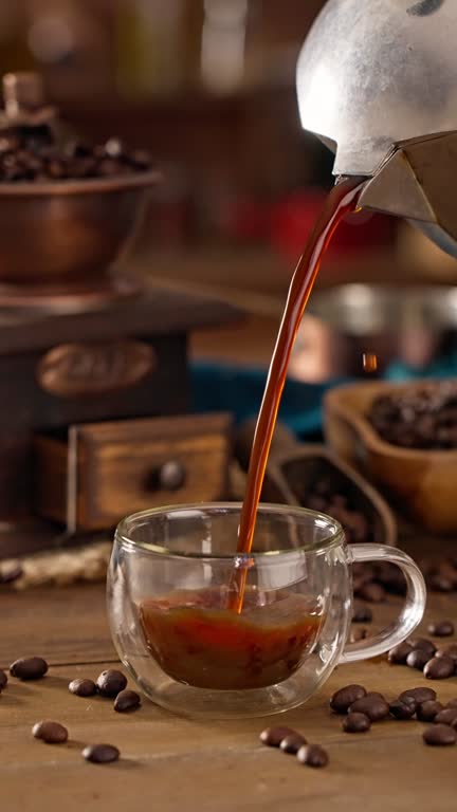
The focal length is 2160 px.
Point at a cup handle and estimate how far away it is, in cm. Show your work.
Pixel: (407, 609)
Edge pixels: (382, 653), (397, 550)
Size in pixels = sqrt((397 - 382)**2 + (653 - 550)**2) = 104 px
True size ~ 3.7 cm
Distance = focal length * true size / size in pixels = 2160 * 3.7 / 104 = 76.8 cm
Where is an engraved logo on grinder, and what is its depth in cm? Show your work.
Pixel: (94, 368)
Edge pixels: (37, 375), (156, 360)
Size in pixels = sqrt((156 - 37)**2 + (375 - 360)**2) = 120 px
True size ~ 5.3 cm
Distance = focal length * true size / size in pixels = 2160 * 5.3 / 120 = 95.4 cm
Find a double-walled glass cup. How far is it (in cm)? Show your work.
Pixel: (270, 621)
Edge pixels: (108, 608), (422, 605)
Size in pixels = sqrt((422 - 108)**2 + (608 - 605)**2) = 314 px
True size ~ 10.8 cm
Distance = focal length * true size / size in pixels = 2160 * 10.8 / 314 = 74.3 cm
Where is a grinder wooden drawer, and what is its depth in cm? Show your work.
Pixel: (130, 467)
Edge pixels: (35, 486), (227, 448)
Size in pixels = sqrt((227 - 35)**2 + (486 - 448)**2) = 196 px
True size ~ 8.5 cm
Distance = focal length * true size / size in pixels = 2160 * 8.5 / 196 = 93.7 cm
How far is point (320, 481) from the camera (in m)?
0.966
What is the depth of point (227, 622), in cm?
73.2
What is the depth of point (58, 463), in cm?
93.6
